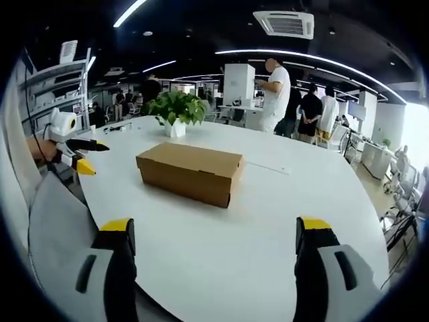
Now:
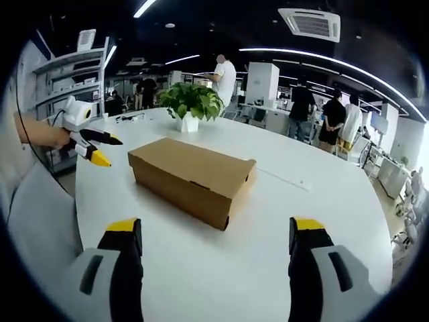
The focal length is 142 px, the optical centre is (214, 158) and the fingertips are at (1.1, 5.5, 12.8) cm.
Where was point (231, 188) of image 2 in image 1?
[229, 172]
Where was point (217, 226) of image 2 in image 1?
[221, 205]
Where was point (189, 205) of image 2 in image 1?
[196, 193]
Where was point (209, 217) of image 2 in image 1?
[214, 198]
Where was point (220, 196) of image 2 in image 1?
[223, 177]
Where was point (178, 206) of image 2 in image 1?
[186, 195]
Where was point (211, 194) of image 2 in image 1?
[215, 178]
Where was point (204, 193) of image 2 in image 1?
[210, 178]
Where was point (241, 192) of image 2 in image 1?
[235, 176]
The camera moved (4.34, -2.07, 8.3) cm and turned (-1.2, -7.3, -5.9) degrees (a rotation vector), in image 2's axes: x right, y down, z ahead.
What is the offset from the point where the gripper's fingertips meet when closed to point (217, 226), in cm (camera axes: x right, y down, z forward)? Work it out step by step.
Match in image 1: (221, 205)
Lens distortion: too large to triangulate
Depth: about 26.2 cm
Right of the camera: about 0.6 cm
Down from the camera: about 13.7 cm
From the fingertips = (right, down, depth) - fingertips = (0.6, 13.7, 26.2) - (1.1, 5.5, 12.8) = (-0.5, 8.2, 13.4) cm
Between the fingers? no
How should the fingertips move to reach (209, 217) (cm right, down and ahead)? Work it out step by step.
Match in image 1: (214, 198)
Lens distortion: too large to triangulate
Depth: about 25.9 cm
Right of the camera: about -1.0 cm
Down from the camera: about 11.4 cm
From the fingertips = (right, down, depth) - fingertips = (-1.0, 11.4, 25.9) - (1.1, 5.5, 12.8) = (-2.1, 5.9, 13.1) cm
Between the fingers? no
